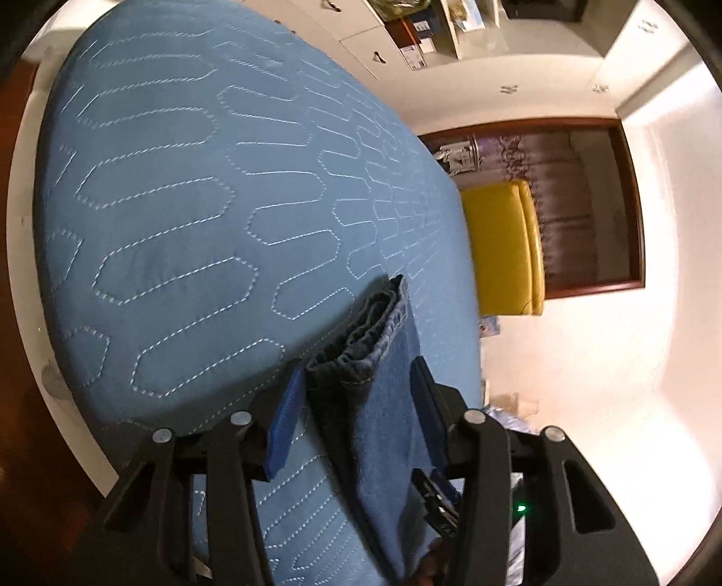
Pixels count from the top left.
How far does the camera sit from the spot at [131, 337]?
[A] 0.9 in [B] 0.5 in [C] 2.5 in [D] 1.5 in
[C]
Less than 4 in between the lens and the spot at [291, 279]?
[A] No [B] Yes
[A]
distance camera the spot at [135, 377]
[A] 2.5 in [B] 4.1 in [C] 6.8 in [D] 11.2 in
[A]
Has the spot at [332, 194] got more than 3 in of space between it and the camera?
[A] No [B] Yes
[B]
What's the range from the camera to the spot at [166, 407]?
[A] 2.8 in [B] 17.5 in [C] 5.1 in [D] 9.5 in
[A]
